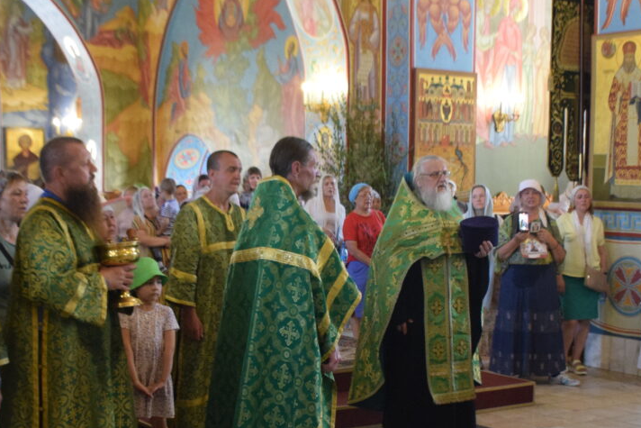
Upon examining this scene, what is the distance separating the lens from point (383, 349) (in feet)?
23.0

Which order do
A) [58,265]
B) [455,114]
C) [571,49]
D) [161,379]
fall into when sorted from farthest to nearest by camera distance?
1. [571,49]
2. [455,114]
3. [161,379]
4. [58,265]

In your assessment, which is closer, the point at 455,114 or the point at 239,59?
the point at 455,114

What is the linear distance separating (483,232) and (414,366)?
3.11 ft

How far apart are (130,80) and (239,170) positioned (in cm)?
1350

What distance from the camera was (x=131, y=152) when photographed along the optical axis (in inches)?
752

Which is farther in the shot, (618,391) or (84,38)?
(84,38)

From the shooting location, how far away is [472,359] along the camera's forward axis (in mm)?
6970

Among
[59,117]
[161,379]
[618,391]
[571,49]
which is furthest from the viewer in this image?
[59,117]

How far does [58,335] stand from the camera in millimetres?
4517

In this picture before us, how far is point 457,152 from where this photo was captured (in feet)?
40.2

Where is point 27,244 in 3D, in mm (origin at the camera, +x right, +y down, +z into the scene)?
(-1186, 126, 4463)

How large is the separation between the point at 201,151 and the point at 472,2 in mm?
6944

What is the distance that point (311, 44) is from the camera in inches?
499

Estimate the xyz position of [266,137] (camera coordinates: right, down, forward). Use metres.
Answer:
(-0.80, -1.11, 16.37)

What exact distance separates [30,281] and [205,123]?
43.8ft

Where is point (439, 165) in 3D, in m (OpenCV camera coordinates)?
(0.74, -0.30, 6.87)

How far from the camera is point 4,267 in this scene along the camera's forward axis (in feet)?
16.4

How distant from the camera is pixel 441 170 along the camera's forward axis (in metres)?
6.82

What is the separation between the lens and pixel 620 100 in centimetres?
1016

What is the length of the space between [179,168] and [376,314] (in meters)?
11.7

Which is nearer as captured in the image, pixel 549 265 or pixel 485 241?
pixel 485 241

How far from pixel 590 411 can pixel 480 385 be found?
0.86 meters
